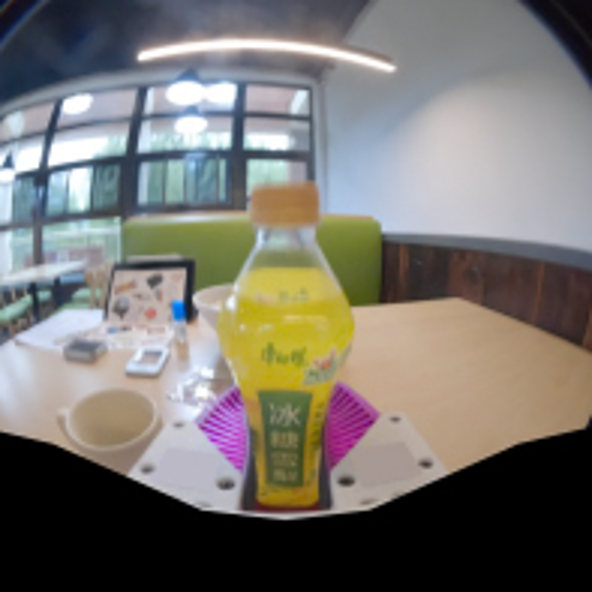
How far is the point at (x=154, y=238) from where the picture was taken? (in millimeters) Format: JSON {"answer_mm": 1090}
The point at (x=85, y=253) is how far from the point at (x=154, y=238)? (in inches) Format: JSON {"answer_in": 82.4}
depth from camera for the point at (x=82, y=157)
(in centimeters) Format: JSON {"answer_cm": 194.2}
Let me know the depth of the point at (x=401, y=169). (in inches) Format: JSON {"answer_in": 55.8}
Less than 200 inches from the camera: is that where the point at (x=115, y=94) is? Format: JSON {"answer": true}
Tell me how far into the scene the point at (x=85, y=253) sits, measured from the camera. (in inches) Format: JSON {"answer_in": 88.4}
